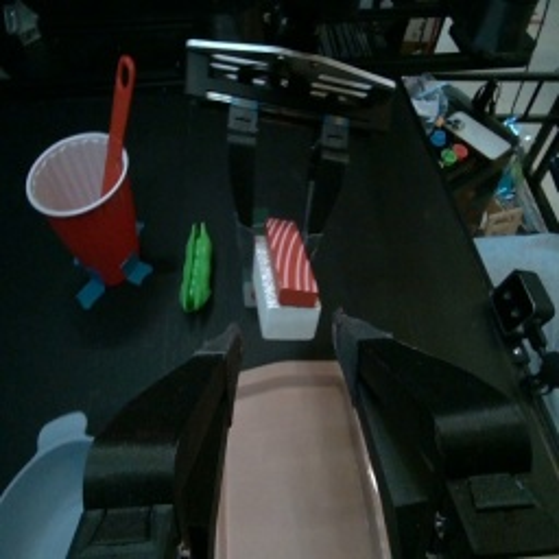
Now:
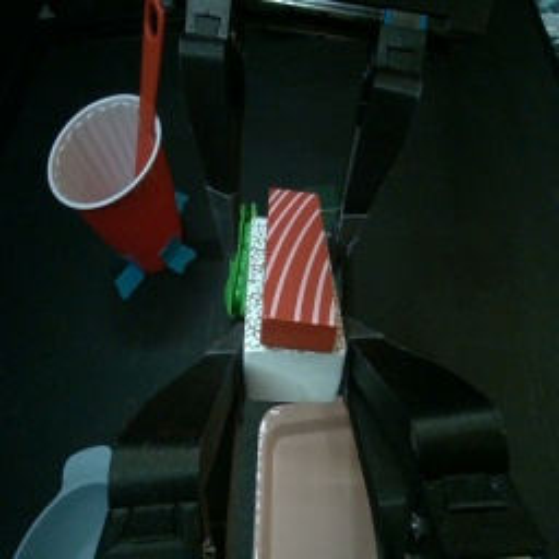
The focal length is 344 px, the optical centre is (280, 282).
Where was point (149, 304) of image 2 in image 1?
[110, 311]
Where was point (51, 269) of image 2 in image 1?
[9, 290]
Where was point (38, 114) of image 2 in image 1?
out of view
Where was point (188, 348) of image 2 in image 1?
[148, 343]
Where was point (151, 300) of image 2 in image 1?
[112, 308]
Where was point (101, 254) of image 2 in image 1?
[62, 274]
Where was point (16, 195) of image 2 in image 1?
out of view
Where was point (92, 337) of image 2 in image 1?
[55, 343]
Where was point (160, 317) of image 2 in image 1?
[121, 321]
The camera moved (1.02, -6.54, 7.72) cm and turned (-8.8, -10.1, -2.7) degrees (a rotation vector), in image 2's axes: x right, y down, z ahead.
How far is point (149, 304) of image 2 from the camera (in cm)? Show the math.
Same point in image 1: (110, 311)
Lens distortion: small, but non-square pixels can throw off triangulation
Depth ~ 37.1 cm
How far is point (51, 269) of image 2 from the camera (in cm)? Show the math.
Same point in image 1: (9, 290)
Lens distortion: small
Without the rotation = (9, 290) rotated by (8.8, 10.1, 2.7) degrees = (95, 229)
Disparity in x = 95 - 51 = 44 px
Pixels from centre = 95 - 280 = -185 px
Depth = (focal length * move right - pixels from centre * move ahead) / disparity = (344 * 1.02 - (-185) * 7.72) / 44 = (350.88 - (-1428.2)) / 44 = 1779.08 / 44 = 40.4 cm
